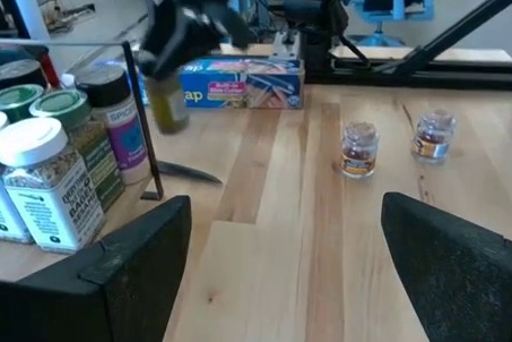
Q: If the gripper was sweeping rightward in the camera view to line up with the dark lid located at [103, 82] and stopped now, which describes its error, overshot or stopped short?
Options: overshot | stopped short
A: overshot
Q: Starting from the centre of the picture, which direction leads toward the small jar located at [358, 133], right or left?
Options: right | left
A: right
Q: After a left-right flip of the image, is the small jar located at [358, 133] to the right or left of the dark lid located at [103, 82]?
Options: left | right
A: left
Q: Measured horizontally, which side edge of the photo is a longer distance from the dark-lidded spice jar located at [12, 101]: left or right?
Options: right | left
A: right
